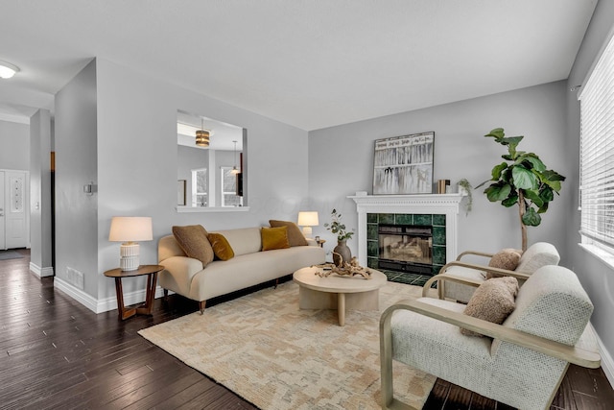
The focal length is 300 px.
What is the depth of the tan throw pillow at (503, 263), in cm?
281.4
